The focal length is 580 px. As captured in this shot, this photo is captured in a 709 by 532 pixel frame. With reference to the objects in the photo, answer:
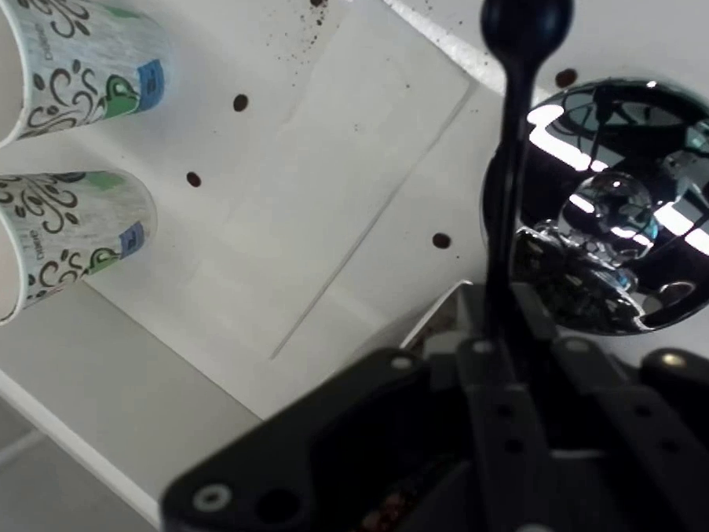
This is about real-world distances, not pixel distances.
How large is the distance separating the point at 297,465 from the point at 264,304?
0.313 meters

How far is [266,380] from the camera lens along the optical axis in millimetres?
421

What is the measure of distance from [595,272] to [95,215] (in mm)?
296

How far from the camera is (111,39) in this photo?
32.7 cm

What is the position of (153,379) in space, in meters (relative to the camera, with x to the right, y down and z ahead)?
(-0.144, 0.081, 0.423)

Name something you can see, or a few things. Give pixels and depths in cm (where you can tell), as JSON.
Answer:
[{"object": "shiny round lid", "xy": [622, 207], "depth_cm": 27.3}, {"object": "napkin", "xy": [385, 124], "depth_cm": 32.6}, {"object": "black spoon", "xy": [527, 22]}]

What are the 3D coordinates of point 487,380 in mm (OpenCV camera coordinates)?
(27, 23, 115)

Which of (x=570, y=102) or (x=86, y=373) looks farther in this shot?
(x=86, y=373)

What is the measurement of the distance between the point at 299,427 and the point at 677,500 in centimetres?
5.9

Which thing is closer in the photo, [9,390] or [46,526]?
[46,526]

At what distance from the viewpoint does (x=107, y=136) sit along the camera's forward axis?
1.370 ft

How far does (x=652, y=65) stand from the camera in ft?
0.859

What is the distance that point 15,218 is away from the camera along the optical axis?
1.053 ft

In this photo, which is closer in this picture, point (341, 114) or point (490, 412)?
point (490, 412)

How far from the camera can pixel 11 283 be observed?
1.187 feet

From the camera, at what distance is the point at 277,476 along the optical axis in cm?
9.1

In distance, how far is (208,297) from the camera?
42.1 centimetres

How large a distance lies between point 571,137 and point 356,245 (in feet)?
0.463
